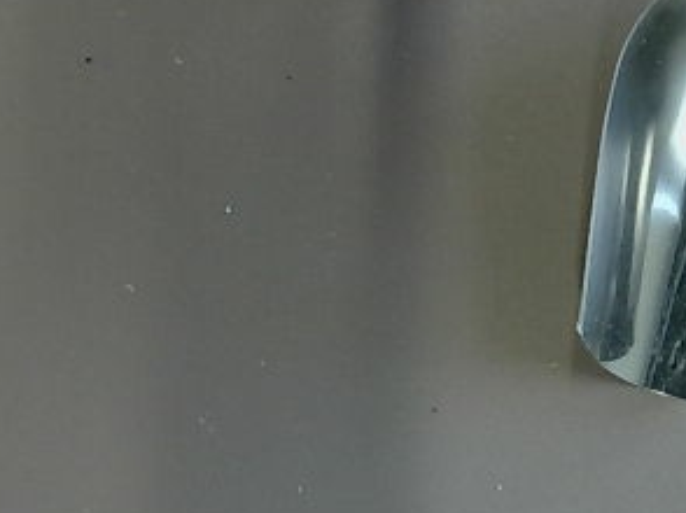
the surface at (x=54, y=355) depth estimate ... 15 inches
sensor-to-surface at (x=633, y=40) distance ... 12 inches
depth reading for the surface at (x=523, y=336) ... 14 inches
the surface at (x=351, y=110) depth (from camera) ... 14 inches
camera range to the surface at (x=85, y=369) ... 15 inches
the surface at (x=521, y=127) depth estimate ... 14 inches
